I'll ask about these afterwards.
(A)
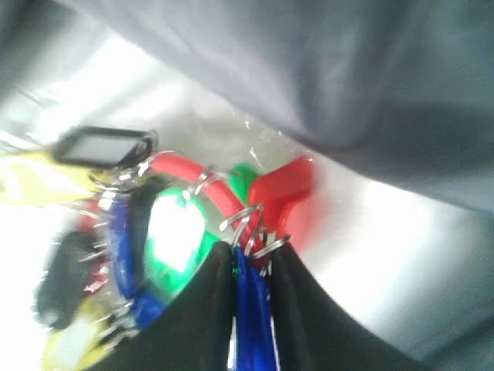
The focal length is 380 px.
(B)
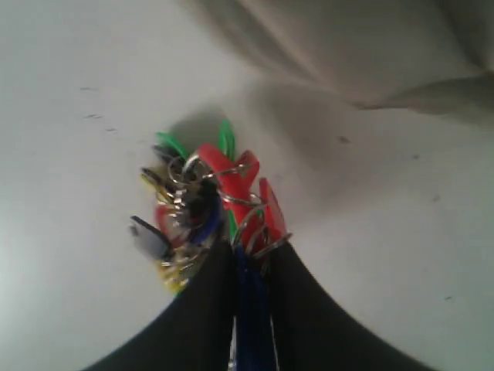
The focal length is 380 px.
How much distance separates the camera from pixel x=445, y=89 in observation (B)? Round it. Approx. 7 inches.
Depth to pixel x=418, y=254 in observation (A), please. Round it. Approx. 7 inches.
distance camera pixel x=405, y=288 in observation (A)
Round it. Approx. 7 inches.
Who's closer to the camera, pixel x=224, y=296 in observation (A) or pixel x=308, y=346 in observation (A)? Pixel x=308, y=346 in observation (A).
